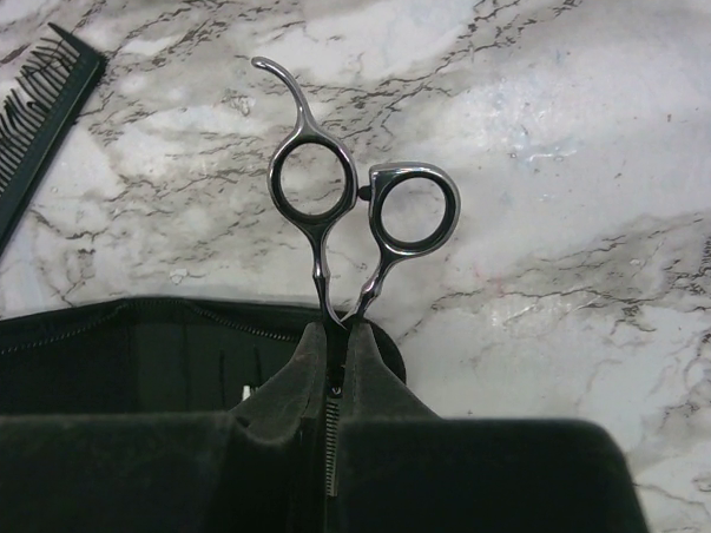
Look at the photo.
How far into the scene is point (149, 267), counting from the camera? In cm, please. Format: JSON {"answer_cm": 18.0}
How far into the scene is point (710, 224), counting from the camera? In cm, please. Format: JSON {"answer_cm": 15.8}
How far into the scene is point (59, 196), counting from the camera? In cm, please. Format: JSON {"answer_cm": 17.8}
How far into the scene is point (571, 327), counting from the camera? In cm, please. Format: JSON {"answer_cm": 16.9}
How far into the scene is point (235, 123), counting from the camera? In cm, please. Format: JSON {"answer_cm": 16.7}
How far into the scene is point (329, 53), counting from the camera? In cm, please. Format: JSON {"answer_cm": 16.0}
